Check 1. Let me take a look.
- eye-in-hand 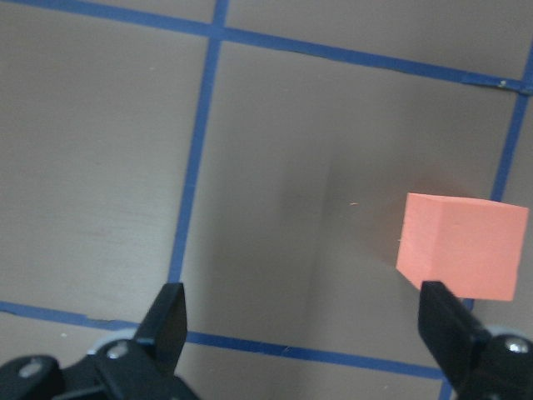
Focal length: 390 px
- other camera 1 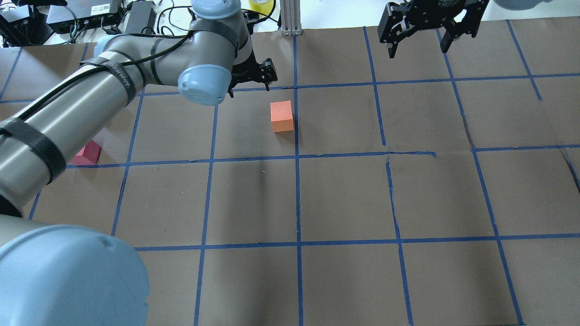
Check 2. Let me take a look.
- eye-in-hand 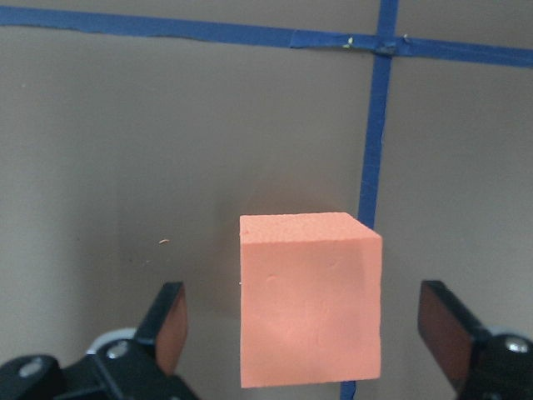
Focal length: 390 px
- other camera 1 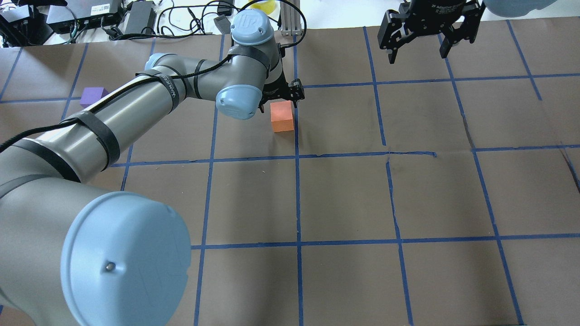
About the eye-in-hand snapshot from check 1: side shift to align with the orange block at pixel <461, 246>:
Right by 109 millimeters.
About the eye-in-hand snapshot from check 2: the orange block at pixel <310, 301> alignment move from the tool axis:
Right by 4 millimeters and down by 3 millimeters.
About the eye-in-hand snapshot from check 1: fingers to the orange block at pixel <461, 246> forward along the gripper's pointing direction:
96 millimeters.
